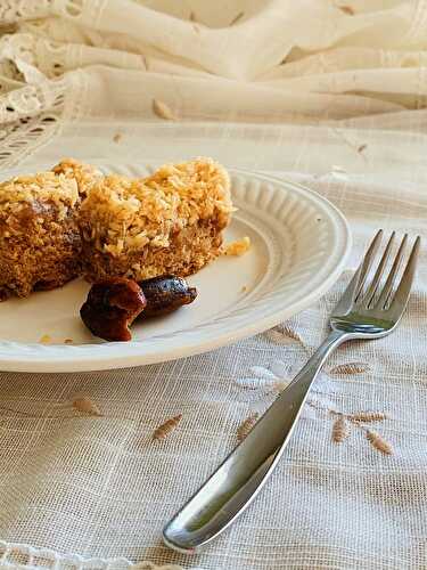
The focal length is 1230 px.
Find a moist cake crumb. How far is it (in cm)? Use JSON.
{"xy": [156, 221], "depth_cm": 55.5}
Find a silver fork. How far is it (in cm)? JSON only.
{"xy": [284, 415], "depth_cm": 47.2}
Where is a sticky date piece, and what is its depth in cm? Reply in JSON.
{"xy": [113, 308], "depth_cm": 51.3}
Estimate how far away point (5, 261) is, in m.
0.559
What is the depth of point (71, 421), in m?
0.491
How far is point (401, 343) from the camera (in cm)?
53.6
